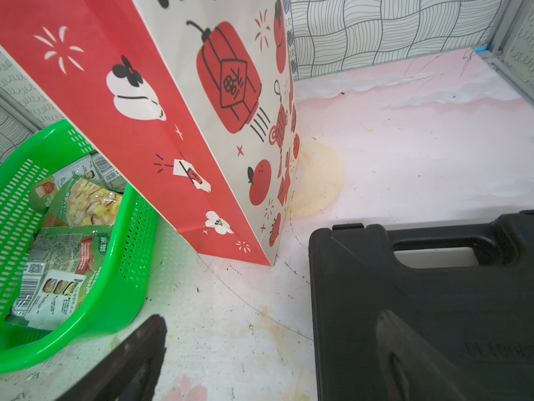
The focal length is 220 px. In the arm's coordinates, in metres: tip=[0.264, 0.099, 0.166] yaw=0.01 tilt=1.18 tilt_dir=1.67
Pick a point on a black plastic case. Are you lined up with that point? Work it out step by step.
Black plastic case: pixel (453, 295)
Spot straight below the gripper: (303, 367)
Offset right in the image ≈ 0.116 m
Offset up in the image ≈ 0.032 m
Image right, in the arm's axes = (cos(yaw), sin(yaw)) = (cos(0.01), sin(0.01)) = (1.000, 0.010)
Image up, in the arm's axes = (-sin(yaw), cos(yaw)) = (-0.010, 1.000)
Move = offset right × image right + offset up × image up = 0.116 × (1.000, 0.010) + 0.032 × (-0.010, 1.000) = (0.116, 0.033) m
New position = tip + move = (0.264, 0.099) + (0.116, 0.033) = (0.380, 0.132) m
Distance to move = √(0.116² + 0.033²) = 0.121 m
Lined up (within 0.02 m)? 0.121 ≥ 0.02, so no
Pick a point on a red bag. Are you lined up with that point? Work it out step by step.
Red bag: pixel (144, 114)
Spot straight below the gripper: (303, 367)
Offset right in the image ≈ -0.083 m
Offset up in the image ≈ 0.119 m
Image right, in the arm's axes = (cos(yaw), sin(yaw)) = (cos(0.01), sin(0.01)) = (1.000, 0.010)
Image up, in the arm's axes = (-sin(yaw), cos(yaw)) = (-0.010, 1.000)
Move = offset right × image right + offset up × image up = -0.083 × (1.000, 0.010) + 0.119 × (-0.010, 1.000) = (-0.084, 0.118) m
New position = tip + move = (0.264, 0.099) + (-0.084, 0.118) = (0.180, 0.217) m
Distance to move = √((-0.084)² + 0.118²) = 0.145 m
Lined up (within 0.02 m)? 0.145 ≥ 0.02, so no
